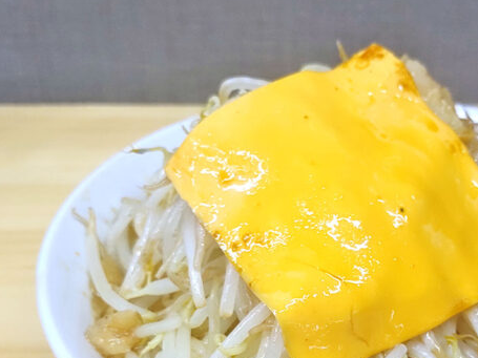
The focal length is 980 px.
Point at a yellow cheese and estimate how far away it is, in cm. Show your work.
Location: (346, 209)
Opposite edges: (220, 108), (465, 307)
Apparent size = √((465 − 220)² + (307 − 108)²) = 316 px
Actual size ≈ 8.7 cm
Depth = focal length × actual size / apparent size = 980 × 8.7 / 316 = 27.0 cm
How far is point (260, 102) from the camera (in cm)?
27.9
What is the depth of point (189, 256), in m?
0.287
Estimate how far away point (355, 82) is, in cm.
29.8
